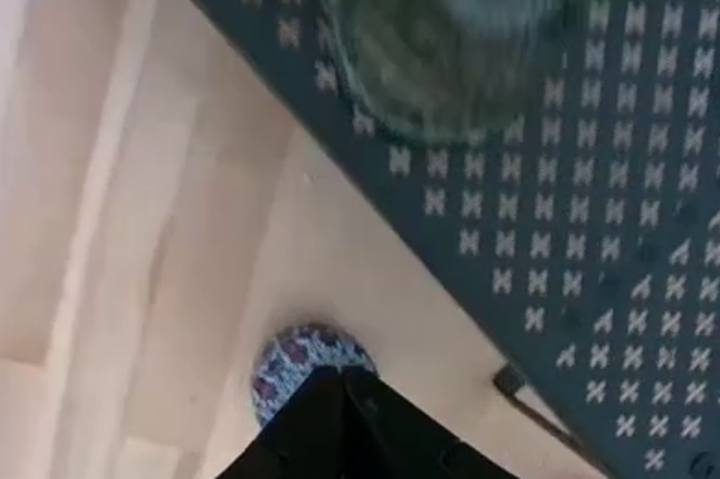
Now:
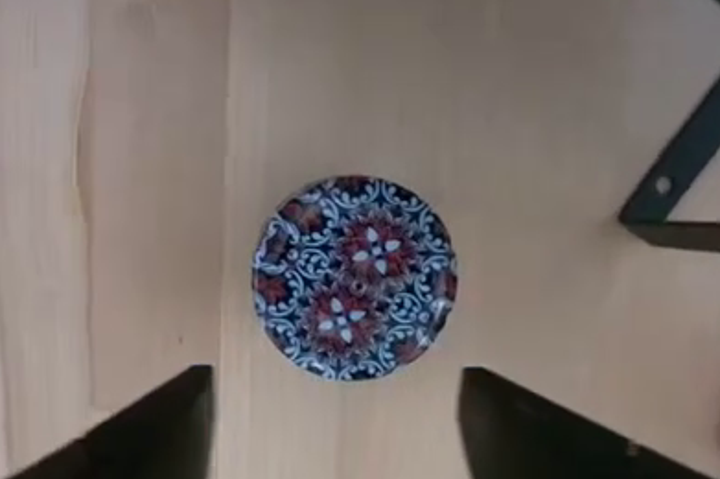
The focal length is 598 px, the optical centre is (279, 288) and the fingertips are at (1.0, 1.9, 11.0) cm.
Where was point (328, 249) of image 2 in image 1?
[305, 374]
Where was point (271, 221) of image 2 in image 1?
[273, 348]
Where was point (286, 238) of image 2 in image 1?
[281, 362]
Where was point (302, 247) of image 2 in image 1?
[290, 370]
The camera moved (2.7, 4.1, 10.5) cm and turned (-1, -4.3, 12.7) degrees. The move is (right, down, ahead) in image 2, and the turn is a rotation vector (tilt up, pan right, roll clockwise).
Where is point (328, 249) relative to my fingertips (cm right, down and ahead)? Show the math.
Match in image 1: (305, 374)
Lens distortion: small
Corrected for the turn = (305, 374) rotated by (1, 4.3, -12.7) degrees = (367, 351)
Parallax in y = 351 − 249 = 102 px
Pixels from centre = 351 − 288 = 63 px
Depth = (focal length × move down − pixels from centre × move ahead) / parallax = (598 × 4.1 − 63 × 10.5) / 102 = (2451.8 − 661.5) / 102 = 1790.3 / 102 = 17.6 cm
Right of the camera = (x − centre x) × depth / focal length = (328 − 279) × 17.6 / 598 = 1.4 cm
Down from the camera = (y − centre y) × depth / focal length = (249 − 288) × 17.6 / 598 = -1.1 cm
From the fingertips = (right, down, depth) − fingertips = (1.4, -1.1, 17.6) − (1.0, 1.9, 11.0) = (0.4, -3.0, 6.6) cm
If I closed now, would that point be between the fingertips? no
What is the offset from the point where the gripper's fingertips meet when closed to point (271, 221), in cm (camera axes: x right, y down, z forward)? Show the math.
Match in image 1: (273, 348)
Lens distortion: small
Corrected for the turn = (273, 348) rotated by (1, 4.3, -12.7) degrees = (330, 333)
Parallax in y = 333 − 221 = 112 px
Pixels from centre = 333 − 288 = 45 px
Depth = (focal length × move down − pixels from centre × move ahead) / parallax = (598 × 4.1 − 45 × 10.5) / 112 = (2451.8 − 472.5) / 112 = 1979.3 / 112 = 17.7 cm
Right of the camera = (x − centre x) × depth / focal length = (271 − 279) × 17.7 / 598 = -0.2 cm
Down from the camera = (y − centre y) × depth / focal length = (221 − 288) × 17.7 / 598 = -2.0 cm
From the fingertips = (right, down, depth) − fingertips = (-0.2, -2.0, 17.7) − (1.0, 1.9, 11.0) = (-1.2, -3.9, 6.7) cm
If I closed now, would that point be between the fingertips? no
